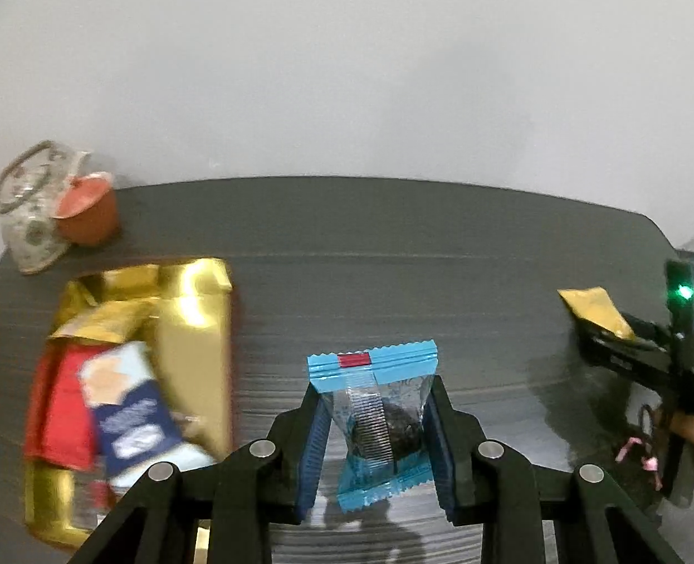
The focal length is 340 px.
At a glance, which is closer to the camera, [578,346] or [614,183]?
[578,346]

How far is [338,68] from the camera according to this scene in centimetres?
36.2

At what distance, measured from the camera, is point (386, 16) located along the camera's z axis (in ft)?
1.03

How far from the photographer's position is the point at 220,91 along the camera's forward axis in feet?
1.20

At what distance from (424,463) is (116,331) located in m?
0.25

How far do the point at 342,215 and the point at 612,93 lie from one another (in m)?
0.48

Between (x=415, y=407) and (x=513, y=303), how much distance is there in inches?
10.91

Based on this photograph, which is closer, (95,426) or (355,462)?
(355,462)

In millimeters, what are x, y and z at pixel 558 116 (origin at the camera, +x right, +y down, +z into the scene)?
(313, -256, 405)

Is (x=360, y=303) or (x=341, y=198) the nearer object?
(x=360, y=303)

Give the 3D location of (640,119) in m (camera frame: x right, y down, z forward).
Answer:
(0.501, -0.295, 0.384)

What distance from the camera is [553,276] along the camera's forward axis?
1.189ft

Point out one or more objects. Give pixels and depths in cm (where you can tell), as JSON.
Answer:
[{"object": "orange cup", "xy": [89, 213], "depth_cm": 31.0}, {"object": "floral ceramic teapot", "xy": [31, 213]}, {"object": "blue packet", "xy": [376, 419], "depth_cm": 9.9}, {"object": "gold box", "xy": [195, 319], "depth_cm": 29.2}]

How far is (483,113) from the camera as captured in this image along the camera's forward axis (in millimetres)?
410

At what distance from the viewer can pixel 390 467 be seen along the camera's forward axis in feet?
0.33

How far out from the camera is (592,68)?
1.104 ft

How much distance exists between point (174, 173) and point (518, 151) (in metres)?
0.52

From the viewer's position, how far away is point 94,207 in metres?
0.31
